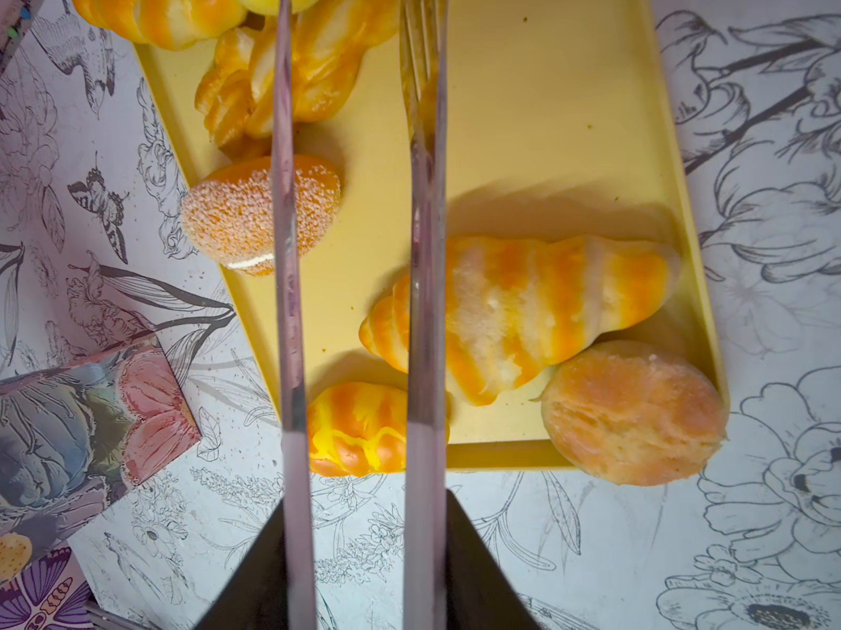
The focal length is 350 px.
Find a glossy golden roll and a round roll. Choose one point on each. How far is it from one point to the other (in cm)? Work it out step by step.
Glossy golden roll: pixel (533, 296), depth ≈ 15.1 cm
Round roll: pixel (635, 416), depth ≈ 14.8 cm
Gap in the image plane ≈ 6.3 cm
Depth gap = 15.1 - 14.8 = 0.3 cm
Distance = √(gap in the image plane² + depth gap²) = √(6.3² + 0.3²) = 6.3 cm
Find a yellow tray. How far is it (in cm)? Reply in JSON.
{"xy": [565, 163], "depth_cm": 16.6}
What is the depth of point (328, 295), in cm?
24.6
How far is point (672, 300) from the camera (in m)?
0.16
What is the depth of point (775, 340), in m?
0.15
